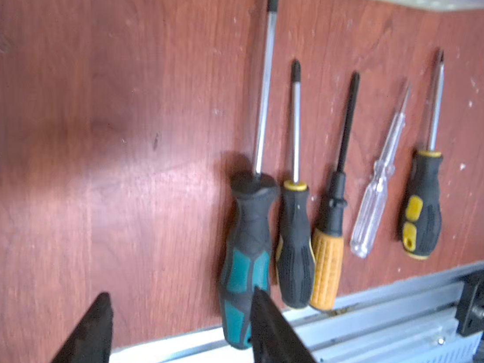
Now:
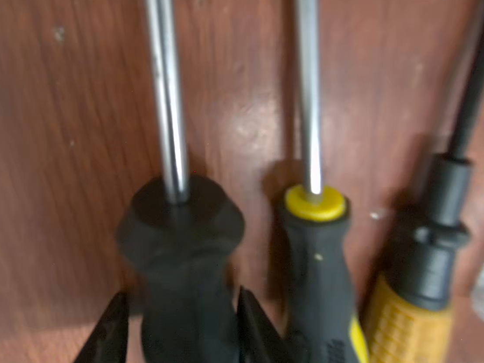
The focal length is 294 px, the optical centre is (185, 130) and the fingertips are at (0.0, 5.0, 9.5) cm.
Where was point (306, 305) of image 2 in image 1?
[293, 230]
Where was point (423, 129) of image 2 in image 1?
[329, 161]
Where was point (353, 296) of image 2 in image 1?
[309, 229]
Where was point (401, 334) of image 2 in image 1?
[325, 250]
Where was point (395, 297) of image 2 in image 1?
[322, 234]
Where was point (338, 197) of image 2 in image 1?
[303, 182]
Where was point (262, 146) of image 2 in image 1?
[276, 163]
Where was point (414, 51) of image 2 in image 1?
[325, 131]
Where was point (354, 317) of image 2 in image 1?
[309, 239]
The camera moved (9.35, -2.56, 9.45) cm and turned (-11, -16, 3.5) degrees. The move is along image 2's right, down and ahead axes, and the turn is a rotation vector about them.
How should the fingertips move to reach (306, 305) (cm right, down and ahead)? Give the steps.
In image 1: (293, 230)
Lens distortion: small
With the camera's turn undone = (293, 230) rotated by (11, 16, -3.5) degrees = (397, 171)
Parallax in y = 171 - 305 = -134 px
Pixels from centre = 171 - 130 = 41 px
Depth = (focal length · move down - pixels from centre · move ahead) / parallax = (294 · (-2.56) - 41 · 9.45) / (-134) = (-752.64 - 387.45) / (-134) = -1140.09 / (-134) = 8.5 cm
Right of the camera ≈ 3.5 cm
Down from the camera ≈ 4.7 cm
From the fingertips = (right, down, depth) - fingertips = (3.5, 4.7, 8.5) - (0.0, 5.0, 9.5) = (3.5, -0.3, -1.0) cm
Between the fingers? maybe
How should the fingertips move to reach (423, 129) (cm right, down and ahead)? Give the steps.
In image 1: (329, 161)
Lens distortion: small, but non-square pixels can throw off triangulation
Depth by eye ≈ 8.4 cm
Right of the camera = (x - centre x) · depth / focal length = (423 - 185) · 8.4 / 294 = 6.8 cm
Down from the camera = (y - centre y) · depth / focal length = (129 - 130) · 8.4 / 294 = 0.0 cm
From the fingertips = (right, down, depth) - fingertips = (6.8, 0.0, 8.4) - (0.0, 5.0, 9.5) = (6.8, -5.0, -1.1) cm
Between the fingers? no
